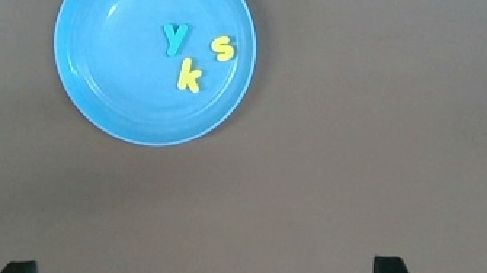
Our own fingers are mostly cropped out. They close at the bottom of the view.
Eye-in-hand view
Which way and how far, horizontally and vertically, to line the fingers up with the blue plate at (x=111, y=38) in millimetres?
124 mm left; 45 mm up.
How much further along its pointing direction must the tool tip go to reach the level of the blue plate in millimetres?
408 mm.
